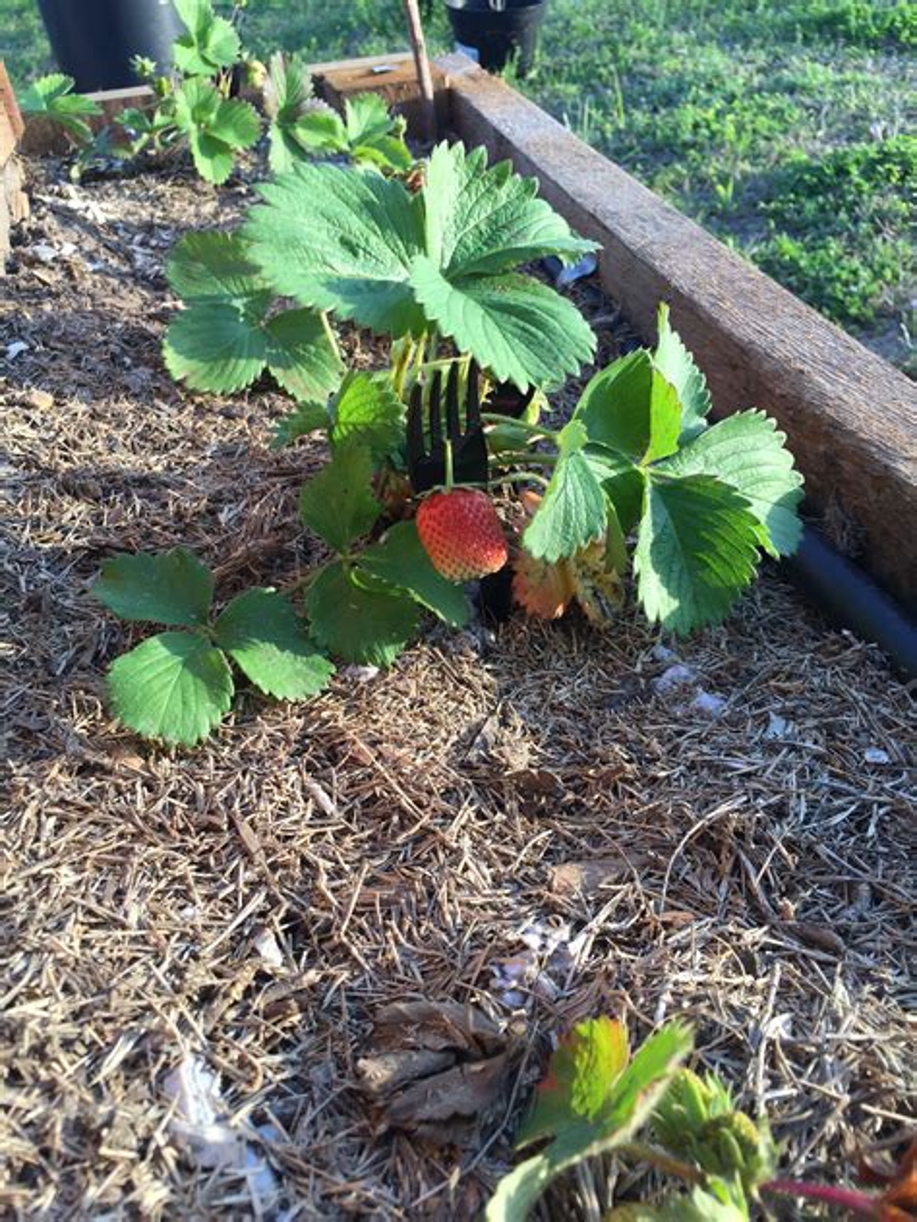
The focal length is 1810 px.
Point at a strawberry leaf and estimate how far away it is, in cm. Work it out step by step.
Pixel: (428, 260)
Edge pixels: (254, 209), (591, 333)
Apparent size = sqrt((591 - 254)^2 + (333 - 209)^2) = 359 px
Physical size: about 11.7 cm
Distance from the camera = focal length * physical size / apparent size = 1810 * 11.7 / 359 = 59.0 cm
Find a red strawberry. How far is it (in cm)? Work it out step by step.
Pixel: (461, 534)
Edge pixels: (436, 494), (486, 575)
Apparent size = sqrt((486 - 436)^2 + (575 - 494)^2) = 95 px
Physical size: about 3.1 cm
Distance from the camera = focal length * physical size / apparent size = 1810 * 3.1 / 95 = 59.1 cm
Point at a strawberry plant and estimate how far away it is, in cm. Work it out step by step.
Pixel: (474, 349)
Edge pixels: (167, 360), (794, 511)
Apparent size = sqrt((794 - 167)^2 + (511 - 360)^2) = 645 px
Physical size: about 21.3 cm
Distance from the camera = focal length * physical size / apparent size = 1810 * 21.3 / 645 = 59.8 cm
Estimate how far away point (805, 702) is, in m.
0.606
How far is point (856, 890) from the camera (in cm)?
54.2
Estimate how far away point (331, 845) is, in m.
0.552
